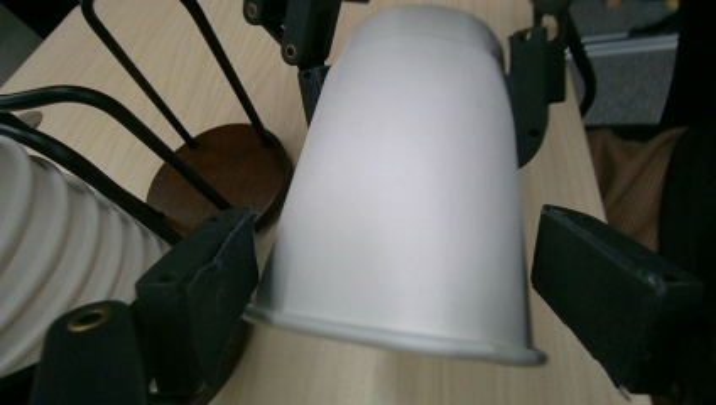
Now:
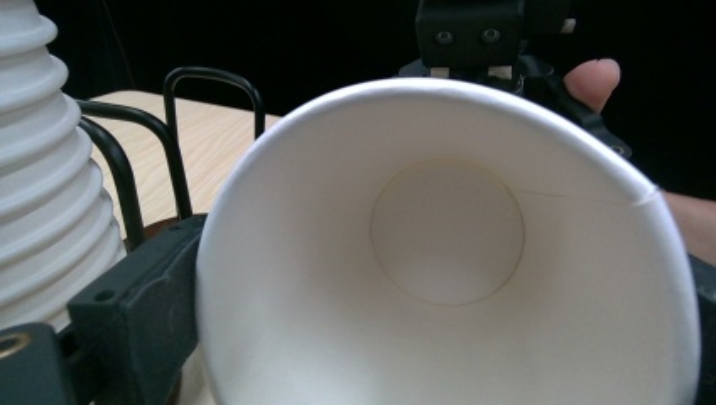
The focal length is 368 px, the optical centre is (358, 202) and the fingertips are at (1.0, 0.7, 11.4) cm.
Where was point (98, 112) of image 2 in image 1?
[18, 105]
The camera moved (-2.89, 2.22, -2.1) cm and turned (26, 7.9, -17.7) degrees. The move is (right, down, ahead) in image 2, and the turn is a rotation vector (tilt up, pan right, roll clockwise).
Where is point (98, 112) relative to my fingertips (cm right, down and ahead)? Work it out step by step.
In image 1: (18, 105)
Lens distortion: small
Corrected for the turn = (18, 105) rotated by (-26, -7.9, 17.7) degrees = (-30, 158)
Parallax in x = -30 − 98 = -128 px
Pixels from centre = -30 − 358 = -388 px
Depth = (focal length × move right − pixels from centre × move ahead) / parallax = (368 × (-2.89) − (-388) × (-2.1)) / (-128) = (-1063.52 − 814.8) / (-128) = -1878.32 / (-128) = 14.7 cm
Right of the camera ≈ -10.5 cm
Down from the camera ≈ -3.7 cm
Offset = (right, down, depth) − fingertips = (-10.5, -3.7, 14.7) − (1.0, 0.7, 11.4) = (-11.5, -4.4, 3.3) cm
Between the fingers? no
